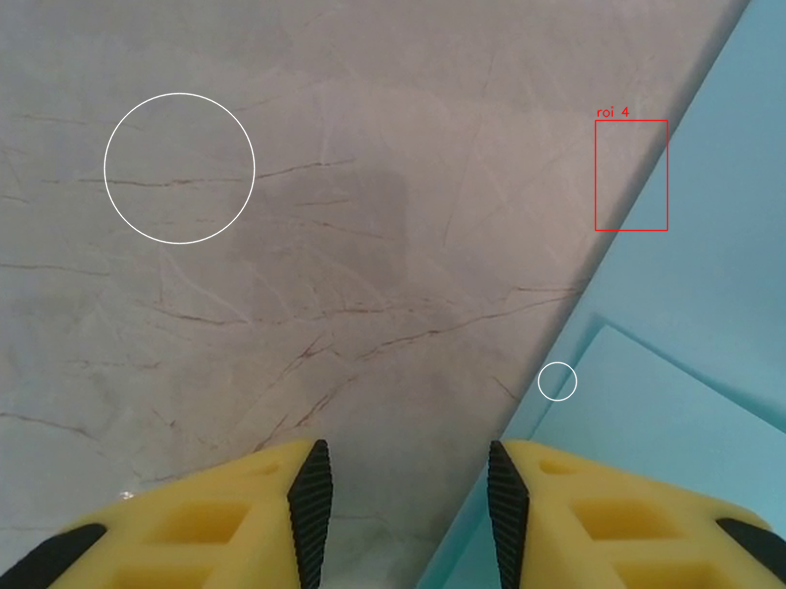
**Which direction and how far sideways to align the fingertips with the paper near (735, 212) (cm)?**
Right: 6.4 centimeters

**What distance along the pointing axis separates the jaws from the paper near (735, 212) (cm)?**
Approx. 2.9 centimeters

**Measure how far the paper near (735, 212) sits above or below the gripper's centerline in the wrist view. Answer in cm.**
Up: 3.7 centimeters

